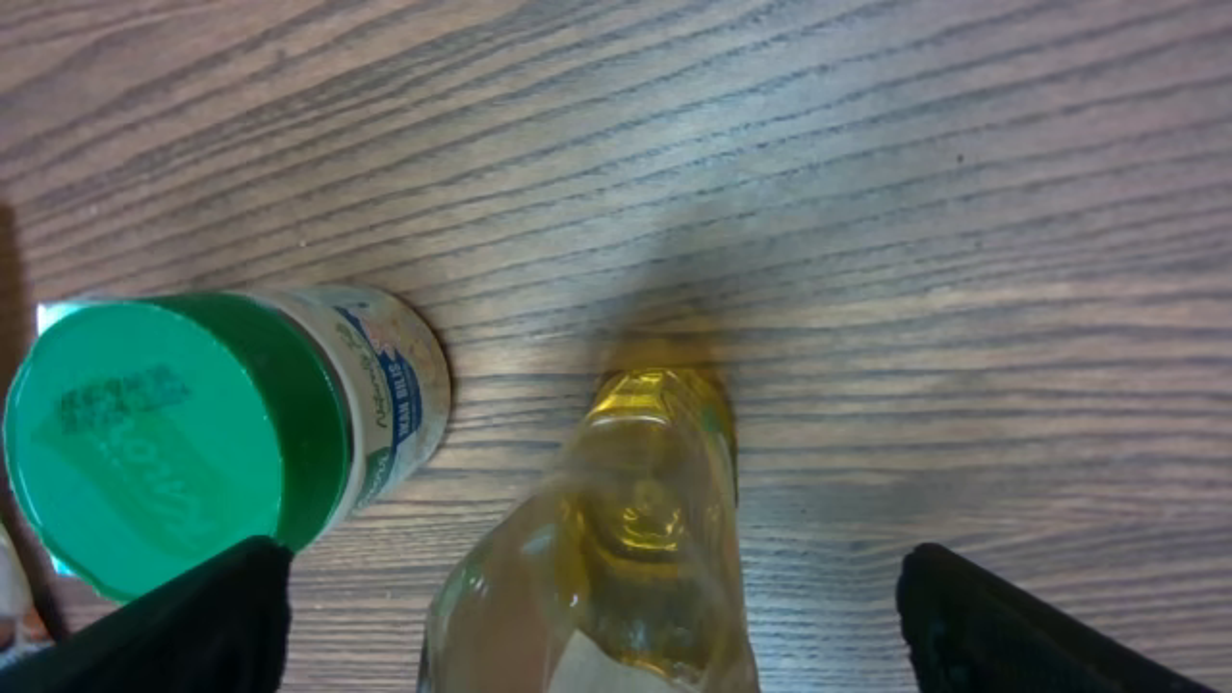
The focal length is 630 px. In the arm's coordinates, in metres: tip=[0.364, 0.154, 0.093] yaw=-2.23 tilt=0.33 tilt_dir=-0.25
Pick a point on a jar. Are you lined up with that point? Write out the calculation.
Jar: at (224, 414)
Going straight down, the gripper lands at: (654, 416)
Error right in the image ≈ -0.080 m
Error up in the image ≈ 0.017 m
Image right, in the arm's axes = (cos(yaw), sin(yaw)) = (cos(-2.23), sin(-2.23)) = (-0.612, -0.790)
Image up, in the arm's axes = (-sin(yaw), cos(yaw)) = (0.790, -0.612)
Move = error right × image right + error up × image up = -0.080 × (-0.612, -0.790) + 0.017 × (0.790, -0.612) = (0.062, 0.053) m
New position = tip + move = (0.364, 0.154) + (0.062, 0.053) = (0.426, 0.207) m
Distance to move = √(0.062² + 0.053²) = 0.082 m
Lined up (within 0.02 m)? 0.082 ≥ 0.02, so no
